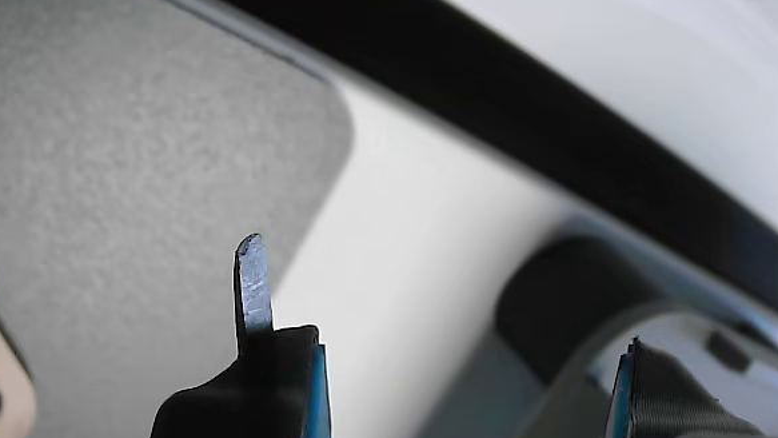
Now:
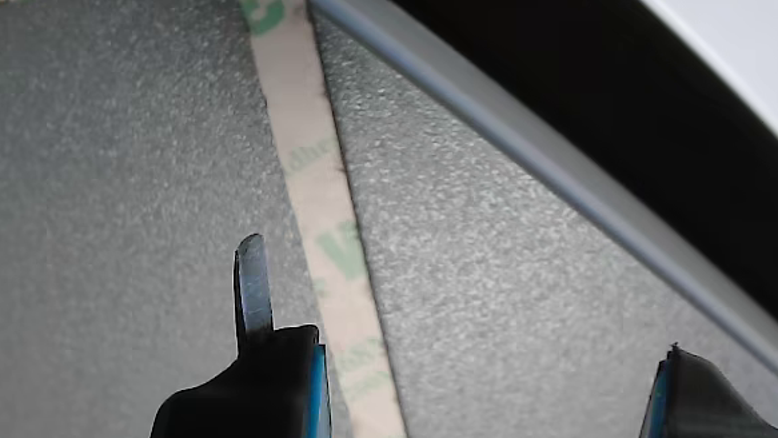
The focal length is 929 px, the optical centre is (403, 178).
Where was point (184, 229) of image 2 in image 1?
out of view
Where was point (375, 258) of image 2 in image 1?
out of view
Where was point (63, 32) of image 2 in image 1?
out of view
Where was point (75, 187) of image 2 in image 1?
out of view
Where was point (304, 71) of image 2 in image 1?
out of view
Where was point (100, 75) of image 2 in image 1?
out of view
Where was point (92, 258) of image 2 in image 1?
out of view
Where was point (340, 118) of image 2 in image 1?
out of view
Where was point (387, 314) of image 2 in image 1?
out of view
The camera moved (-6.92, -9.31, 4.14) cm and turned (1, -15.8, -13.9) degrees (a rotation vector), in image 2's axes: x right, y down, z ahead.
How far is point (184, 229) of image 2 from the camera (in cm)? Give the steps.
In image 1: out of view, so can't triangulate
Depth: about 17.7 cm
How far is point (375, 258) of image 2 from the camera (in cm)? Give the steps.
In image 1: out of view, so can't triangulate
Depth: about 18.2 cm
